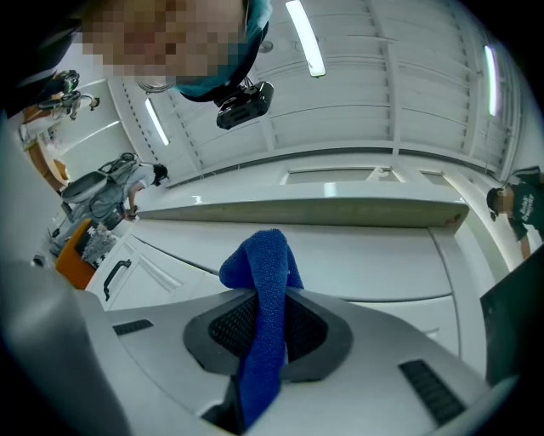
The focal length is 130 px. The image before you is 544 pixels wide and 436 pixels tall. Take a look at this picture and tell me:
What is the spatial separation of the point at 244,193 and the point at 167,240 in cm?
21.5

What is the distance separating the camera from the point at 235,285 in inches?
4.36

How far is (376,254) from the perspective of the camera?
0.119m

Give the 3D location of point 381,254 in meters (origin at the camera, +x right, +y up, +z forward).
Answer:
(0.123, -0.035, 0.117)

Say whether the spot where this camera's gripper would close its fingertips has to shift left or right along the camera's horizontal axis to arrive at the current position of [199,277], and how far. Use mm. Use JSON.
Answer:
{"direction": "left", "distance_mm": 92}

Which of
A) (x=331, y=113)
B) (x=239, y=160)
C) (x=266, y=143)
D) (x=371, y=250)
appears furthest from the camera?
(x=239, y=160)

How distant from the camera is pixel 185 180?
306.7cm

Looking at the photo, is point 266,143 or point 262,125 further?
point 266,143

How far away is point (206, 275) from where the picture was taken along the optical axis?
0.155m

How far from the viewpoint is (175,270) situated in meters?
0.174

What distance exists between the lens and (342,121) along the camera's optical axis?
1.499 m

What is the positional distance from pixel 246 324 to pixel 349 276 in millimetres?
105

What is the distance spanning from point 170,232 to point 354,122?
2.441 m

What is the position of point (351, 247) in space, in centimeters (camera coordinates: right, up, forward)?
(9.3, -2.9, 13.5)

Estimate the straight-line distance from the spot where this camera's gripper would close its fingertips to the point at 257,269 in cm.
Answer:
2.0

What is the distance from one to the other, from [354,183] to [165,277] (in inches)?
12.69

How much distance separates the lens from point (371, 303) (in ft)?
0.284

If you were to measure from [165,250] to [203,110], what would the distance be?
9.809 feet

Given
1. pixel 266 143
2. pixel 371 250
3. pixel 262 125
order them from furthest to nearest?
pixel 266 143
pixel 262 125
pixel 371 250

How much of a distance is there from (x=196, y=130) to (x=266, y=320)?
3.342m

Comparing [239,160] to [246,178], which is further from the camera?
[239,160]

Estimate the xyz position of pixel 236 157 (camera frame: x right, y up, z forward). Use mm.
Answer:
(-713, 1307, 2391)

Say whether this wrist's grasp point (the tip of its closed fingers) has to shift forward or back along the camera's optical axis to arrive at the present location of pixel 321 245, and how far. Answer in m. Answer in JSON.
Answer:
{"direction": "forward", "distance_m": 0.042}

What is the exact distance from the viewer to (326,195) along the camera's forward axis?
5.84 inches

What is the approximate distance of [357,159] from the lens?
1650 millimetres

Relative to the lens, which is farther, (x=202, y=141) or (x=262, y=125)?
(x=202, y=141)

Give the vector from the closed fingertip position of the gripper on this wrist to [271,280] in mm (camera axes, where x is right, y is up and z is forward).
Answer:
(7, 10, -15)
